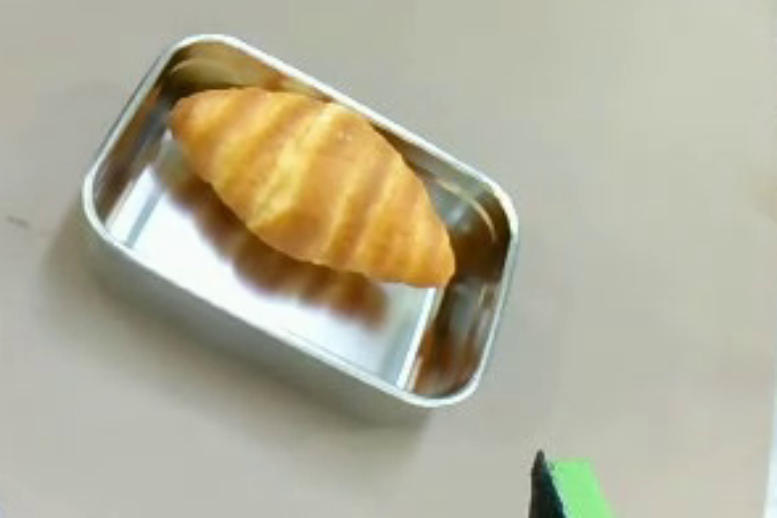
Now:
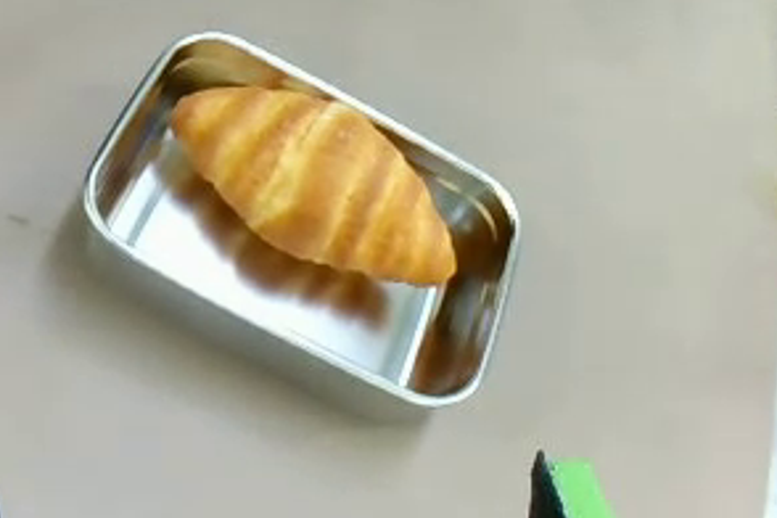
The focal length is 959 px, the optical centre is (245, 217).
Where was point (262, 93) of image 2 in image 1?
[261, 94]
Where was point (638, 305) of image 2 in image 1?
[636, 305]
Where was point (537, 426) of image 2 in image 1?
[537, 427]
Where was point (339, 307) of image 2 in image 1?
[338, 308]
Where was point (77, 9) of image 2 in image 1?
[76, 10]
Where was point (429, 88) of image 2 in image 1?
[427, 89]
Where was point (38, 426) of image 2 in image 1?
[37, 428]
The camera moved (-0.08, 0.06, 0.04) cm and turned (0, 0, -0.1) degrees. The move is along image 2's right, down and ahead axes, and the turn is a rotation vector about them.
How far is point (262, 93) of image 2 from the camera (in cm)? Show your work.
In image 1: (261, 94)
Lens distortion: small
Corrected for the turn = (261, 94) rotated by (0, 0, 0.1) degrees = (261, 94)
Parallax in x = 261 - 262 = -1 px, too small to triangulate
Depth: about 43.7 cm
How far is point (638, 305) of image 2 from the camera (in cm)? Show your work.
In image 1: (636, 305)
Lens distortion: too large to triangulate
Depth: about 51.4 cm
